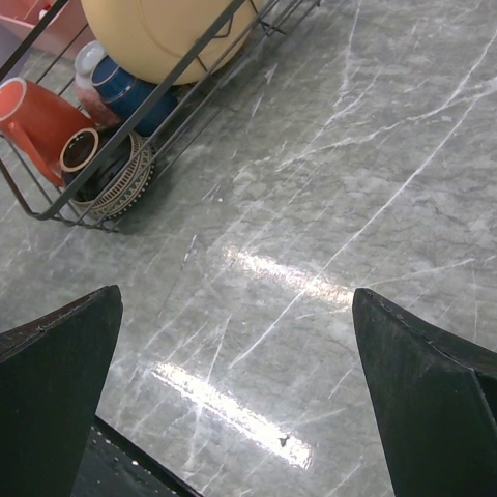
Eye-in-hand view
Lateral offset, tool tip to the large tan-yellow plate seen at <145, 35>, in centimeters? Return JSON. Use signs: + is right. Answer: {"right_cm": -9.4}
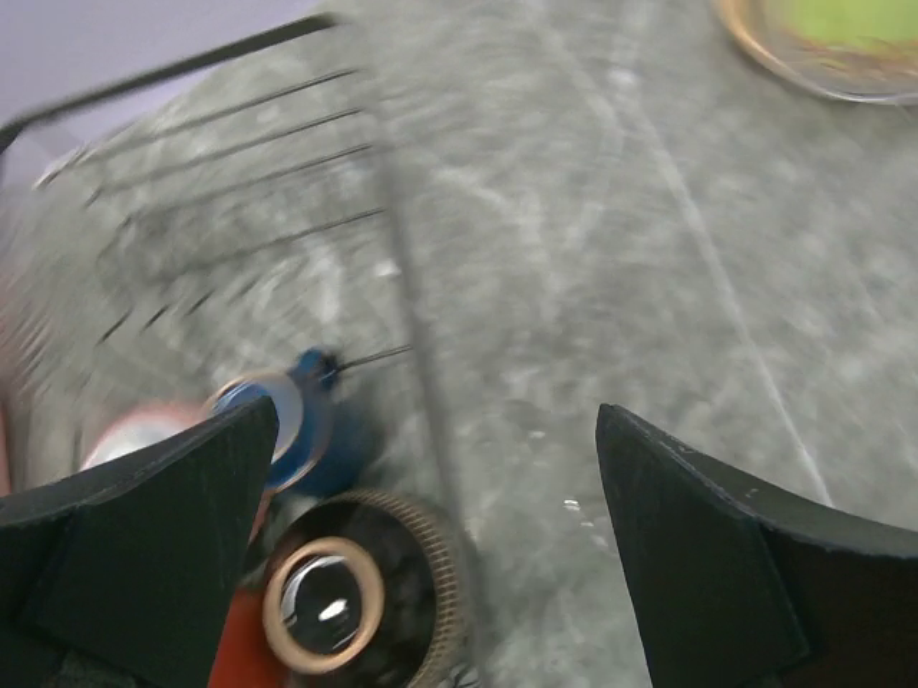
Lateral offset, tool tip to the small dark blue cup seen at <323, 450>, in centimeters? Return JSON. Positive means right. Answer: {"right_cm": -6.2}
